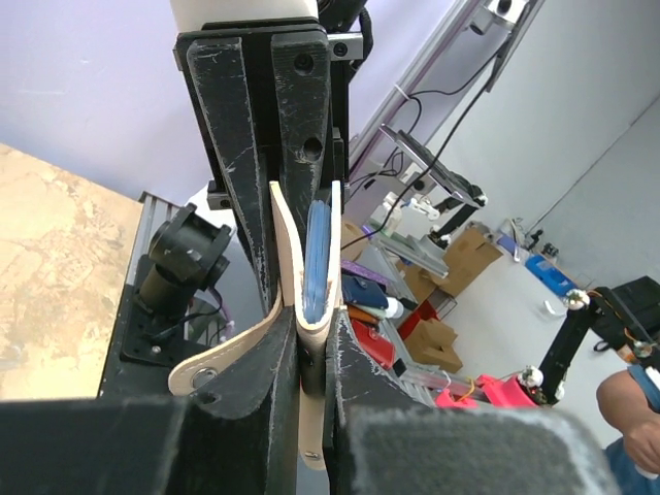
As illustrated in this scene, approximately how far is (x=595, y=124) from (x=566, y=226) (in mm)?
690

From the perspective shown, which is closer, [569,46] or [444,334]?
[569,46]

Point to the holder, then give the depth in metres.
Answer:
[304, 257], 0.138 metres

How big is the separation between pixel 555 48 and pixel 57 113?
2495 mm

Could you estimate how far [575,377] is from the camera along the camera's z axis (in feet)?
7.145

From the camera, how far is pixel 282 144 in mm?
167

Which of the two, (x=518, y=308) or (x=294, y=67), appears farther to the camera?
(x=518, y=308)

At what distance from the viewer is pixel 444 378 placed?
83.5cm

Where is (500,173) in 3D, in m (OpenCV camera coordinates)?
(1.086, -0.510, 2.649)

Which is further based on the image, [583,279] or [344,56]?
[583,279]

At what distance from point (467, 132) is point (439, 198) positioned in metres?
1.108

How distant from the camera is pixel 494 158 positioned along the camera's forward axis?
8.411 ft

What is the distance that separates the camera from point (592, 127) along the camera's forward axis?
8.584 ft

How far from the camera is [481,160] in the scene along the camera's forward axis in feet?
8.359

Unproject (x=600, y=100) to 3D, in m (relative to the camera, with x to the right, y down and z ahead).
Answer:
(1.668, -0.950, 2.510)

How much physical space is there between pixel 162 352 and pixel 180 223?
0.155 meters

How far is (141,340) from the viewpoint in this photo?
46.7 cm

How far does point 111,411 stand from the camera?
0.032 meters
